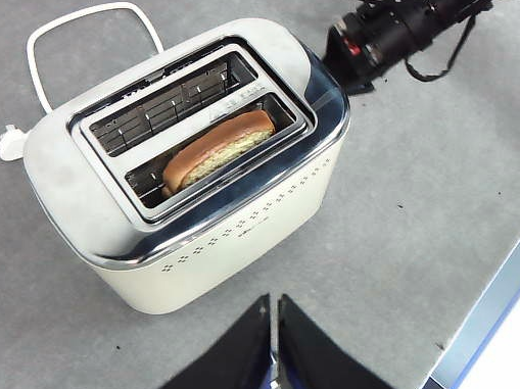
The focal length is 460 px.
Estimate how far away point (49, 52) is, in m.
0.599
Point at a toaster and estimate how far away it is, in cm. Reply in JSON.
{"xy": [247, 216], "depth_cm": 36.5}
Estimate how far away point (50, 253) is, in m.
0.497
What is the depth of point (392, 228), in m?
0.539
